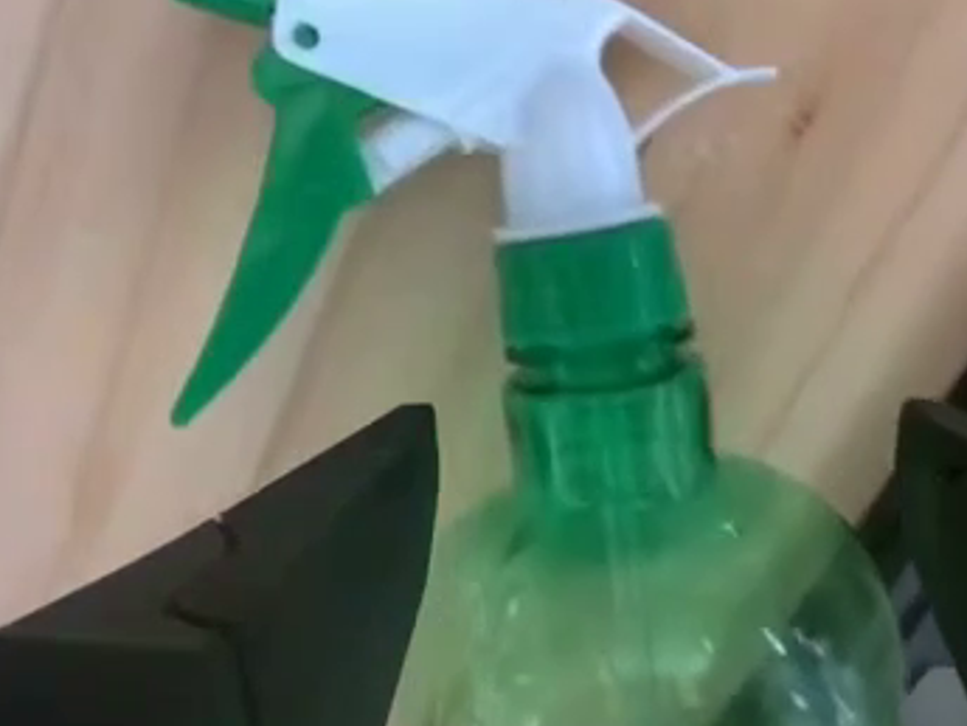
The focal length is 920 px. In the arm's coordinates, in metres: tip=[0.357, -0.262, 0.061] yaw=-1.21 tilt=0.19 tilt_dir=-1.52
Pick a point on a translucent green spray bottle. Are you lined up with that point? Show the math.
Translucent green spray bottle: at (656, 640)
Spot straight below the gripper: (620, 323)
Error right in the picture ~ 0.002 m
Error up in the picture ~ -0.041 m
Picture right, in the arm's axes = (cos(yaw), sin(yaw)) = (cos(-1.21), sin(-1.21)) = (0.353, -0.936)
Picture up, in the arm's axes = (-sin(yaw), cos(yaw)) = (0.936, 0.353)
Move = error right * picture right + error up * picture up = 0.002 * (0.353, -0.936) + (-0.041) * (0.936, 0.353) = (-0.038, -0.016) m
Target = tip + move = (0.357, -0.262) + (-0.038, -0.016) = (0.319, -0.278) m
Distance to move = sqrt((-0.038)**2 + (-0.016)**2) = 0.041 m
Lined up (within 0.02 m)? 0.041 >= 0.02, so no
